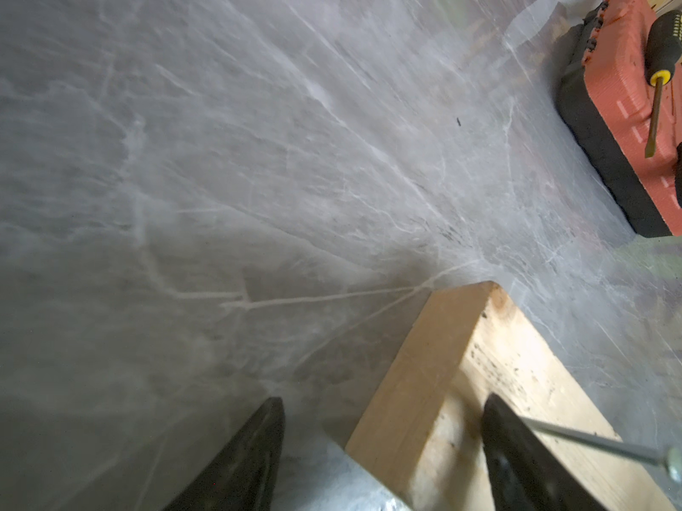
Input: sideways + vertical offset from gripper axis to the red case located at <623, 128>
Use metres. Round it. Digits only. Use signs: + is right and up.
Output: (0.22, 0.06)
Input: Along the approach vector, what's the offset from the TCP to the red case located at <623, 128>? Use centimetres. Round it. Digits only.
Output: 22
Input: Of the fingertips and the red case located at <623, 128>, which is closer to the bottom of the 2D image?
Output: The fingertips
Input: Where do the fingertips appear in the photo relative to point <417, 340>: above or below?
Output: Below
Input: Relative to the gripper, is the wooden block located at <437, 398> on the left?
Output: No
